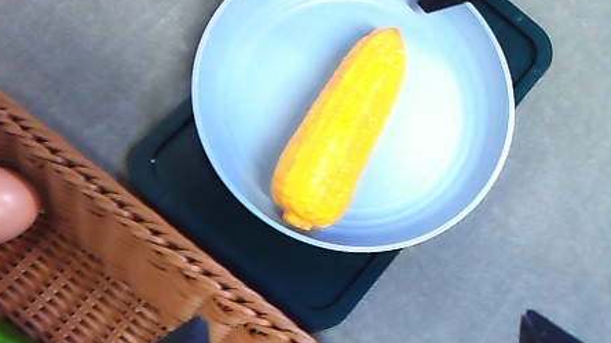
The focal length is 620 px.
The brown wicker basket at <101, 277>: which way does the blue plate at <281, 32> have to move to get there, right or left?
Left

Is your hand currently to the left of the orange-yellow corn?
No

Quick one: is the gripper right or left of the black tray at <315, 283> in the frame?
Right

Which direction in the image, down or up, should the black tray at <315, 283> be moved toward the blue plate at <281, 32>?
Up

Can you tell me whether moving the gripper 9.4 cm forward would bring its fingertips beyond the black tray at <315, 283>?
No

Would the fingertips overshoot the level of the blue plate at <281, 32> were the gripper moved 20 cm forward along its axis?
No

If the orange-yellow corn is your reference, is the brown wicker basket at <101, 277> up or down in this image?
Down

